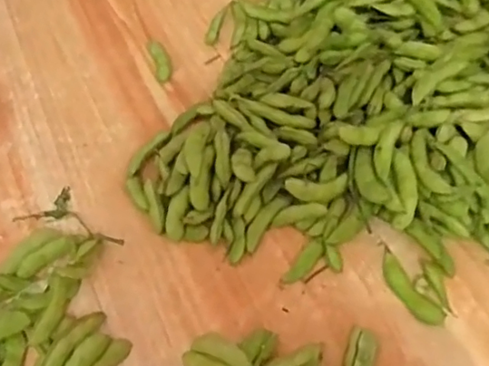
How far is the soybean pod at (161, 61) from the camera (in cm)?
49.2
